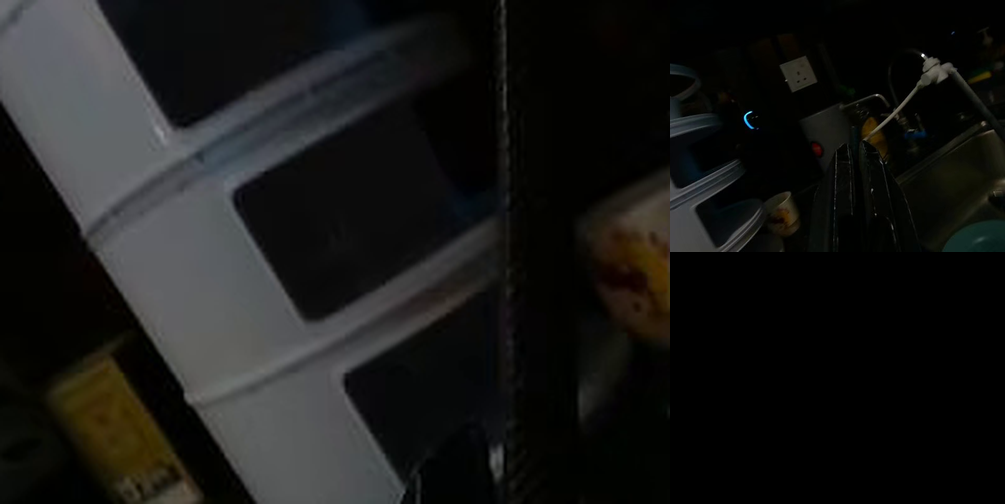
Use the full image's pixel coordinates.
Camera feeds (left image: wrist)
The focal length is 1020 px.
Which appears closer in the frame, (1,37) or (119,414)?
(1,37)

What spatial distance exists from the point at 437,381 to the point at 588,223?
137 millimetres

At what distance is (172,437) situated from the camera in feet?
2.723

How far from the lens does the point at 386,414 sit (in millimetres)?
493

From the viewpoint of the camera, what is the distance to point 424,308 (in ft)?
1.612

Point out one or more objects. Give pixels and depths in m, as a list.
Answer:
- small printed cup (668, 247): 0.526 m

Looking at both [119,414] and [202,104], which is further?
[119,414]

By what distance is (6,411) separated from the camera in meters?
0.800

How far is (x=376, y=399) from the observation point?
1.612 feet

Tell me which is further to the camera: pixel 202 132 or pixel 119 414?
pixel 119 414

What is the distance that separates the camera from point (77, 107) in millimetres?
506

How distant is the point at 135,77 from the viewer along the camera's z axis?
484 millimetres

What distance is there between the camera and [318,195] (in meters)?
0.498

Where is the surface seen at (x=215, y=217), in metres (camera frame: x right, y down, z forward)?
(-0.055, -0.016, 0.490)

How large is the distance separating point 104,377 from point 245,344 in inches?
13.93

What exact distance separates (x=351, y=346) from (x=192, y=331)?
0.085 metres

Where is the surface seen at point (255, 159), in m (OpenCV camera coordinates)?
(-0.036, -0.043, 0.486)

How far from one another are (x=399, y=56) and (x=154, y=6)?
0.116 metres
